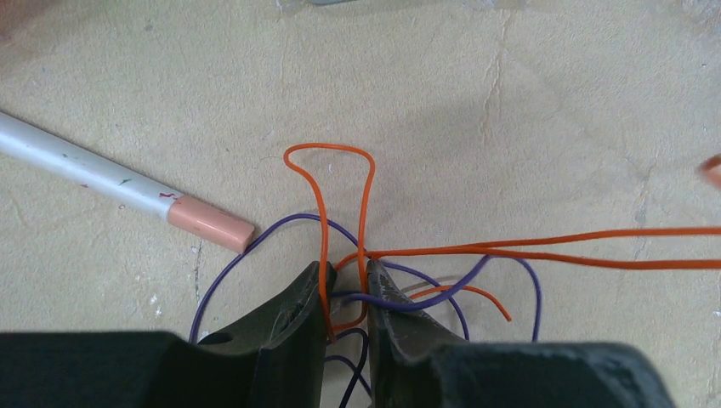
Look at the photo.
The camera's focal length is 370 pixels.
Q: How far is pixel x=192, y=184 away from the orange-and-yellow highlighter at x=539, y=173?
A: I can't find the orange-and-yellow highlighter in this picture.
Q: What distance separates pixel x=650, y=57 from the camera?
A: Roughly 17.7 centimeters from the viewpoint.
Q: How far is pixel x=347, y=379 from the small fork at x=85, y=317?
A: This photo doesn't show any small fork.
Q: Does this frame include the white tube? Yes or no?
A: yes
